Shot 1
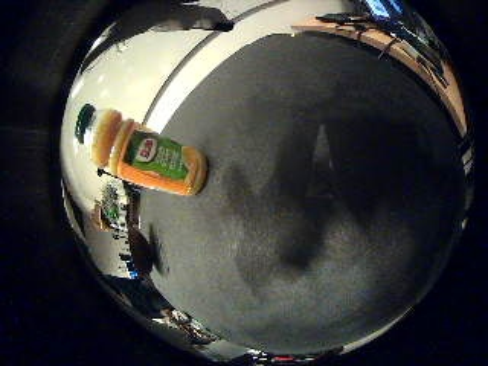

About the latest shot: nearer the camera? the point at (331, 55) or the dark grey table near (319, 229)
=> The dark grey table near (319, 229)
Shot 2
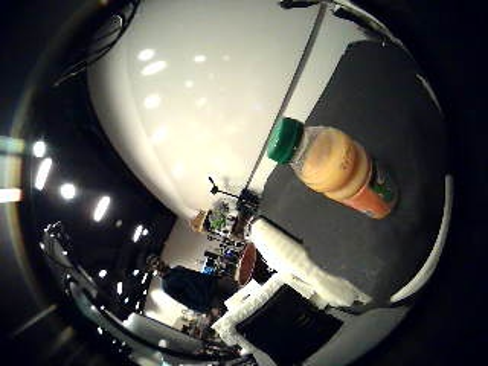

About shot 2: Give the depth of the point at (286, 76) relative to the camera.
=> Around 42.7 cm
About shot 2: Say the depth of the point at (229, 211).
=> Around 170.8 cm
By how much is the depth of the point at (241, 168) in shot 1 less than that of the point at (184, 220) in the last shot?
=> 576.4 cm
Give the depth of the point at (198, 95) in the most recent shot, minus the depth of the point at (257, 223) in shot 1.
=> 53.9 cm
